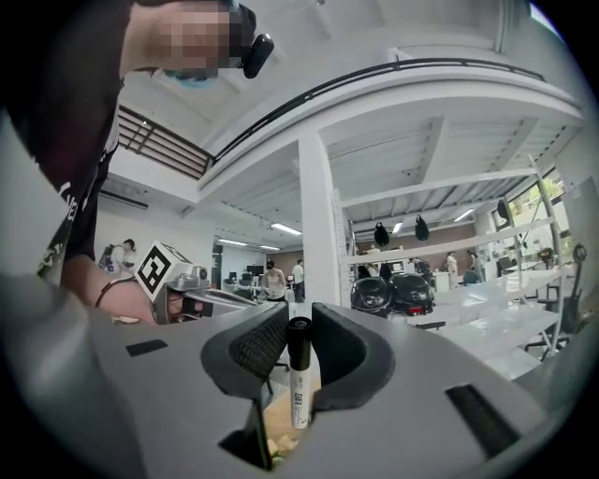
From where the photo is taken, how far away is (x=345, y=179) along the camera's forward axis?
2.43m

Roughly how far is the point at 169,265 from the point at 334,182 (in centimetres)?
272.6

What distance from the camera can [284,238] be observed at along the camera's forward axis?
18.656 feet

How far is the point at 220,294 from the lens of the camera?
199 mm

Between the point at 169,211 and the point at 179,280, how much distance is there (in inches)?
157.79

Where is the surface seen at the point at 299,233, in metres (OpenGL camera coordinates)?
(-0.022, 0.062, -4.204)

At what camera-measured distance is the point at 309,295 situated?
3.081 ft

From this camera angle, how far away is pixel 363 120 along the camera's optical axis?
3.489ft

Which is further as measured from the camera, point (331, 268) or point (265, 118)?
point (265, 118)

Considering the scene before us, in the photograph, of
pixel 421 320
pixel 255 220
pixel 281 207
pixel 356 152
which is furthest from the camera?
pixel 255 220

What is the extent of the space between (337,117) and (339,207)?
93.6cm

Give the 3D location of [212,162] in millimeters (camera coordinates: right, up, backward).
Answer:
(-2105, 1758, -2863)

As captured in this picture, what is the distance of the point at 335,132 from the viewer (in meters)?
1.23

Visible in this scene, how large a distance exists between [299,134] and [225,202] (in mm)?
2495

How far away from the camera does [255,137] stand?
5.209ft

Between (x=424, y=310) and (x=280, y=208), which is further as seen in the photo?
(x=280, y=208)

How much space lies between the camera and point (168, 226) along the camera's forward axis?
2.67 metres

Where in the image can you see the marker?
[298,384]
